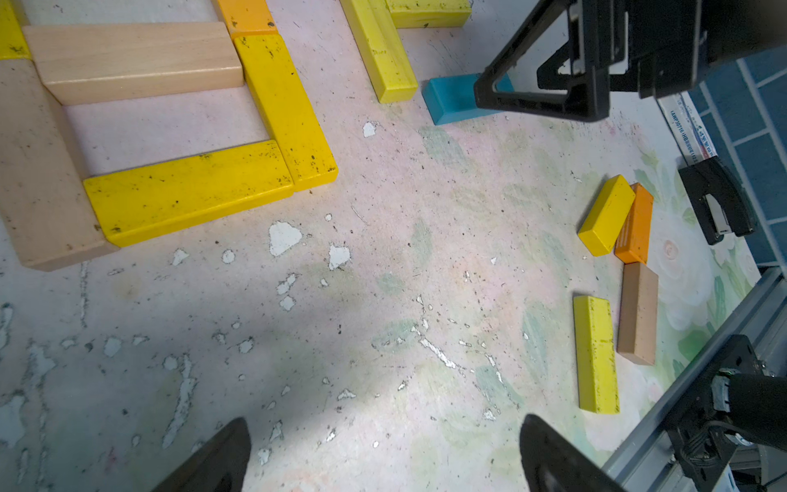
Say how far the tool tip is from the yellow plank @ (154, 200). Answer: 14.2 centimetres.
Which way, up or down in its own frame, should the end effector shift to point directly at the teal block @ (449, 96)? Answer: Up.
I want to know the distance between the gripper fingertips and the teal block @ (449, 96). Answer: 21.3 centimetres.
